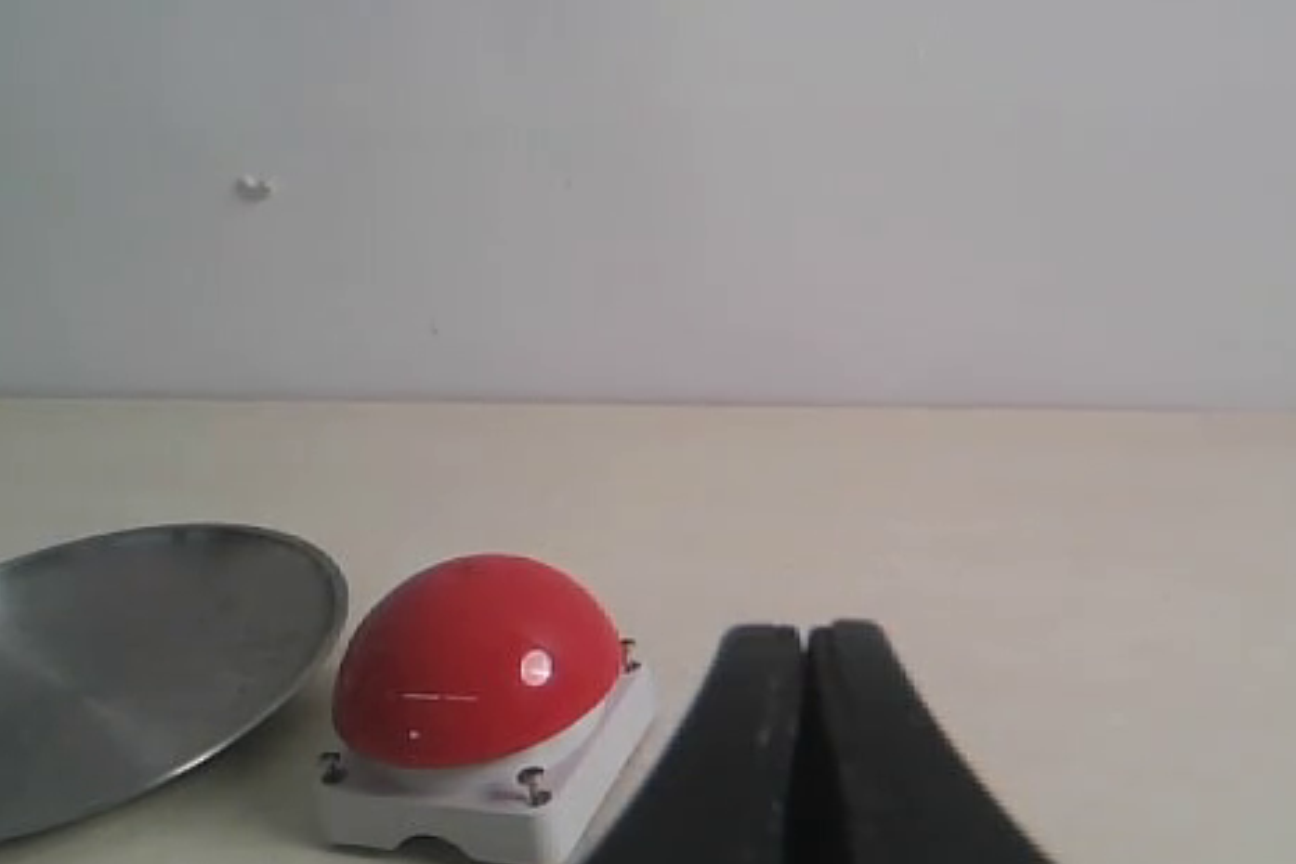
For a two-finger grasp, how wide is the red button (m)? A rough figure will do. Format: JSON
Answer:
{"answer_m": 0.10}
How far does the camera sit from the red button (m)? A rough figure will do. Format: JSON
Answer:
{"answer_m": 0.42}
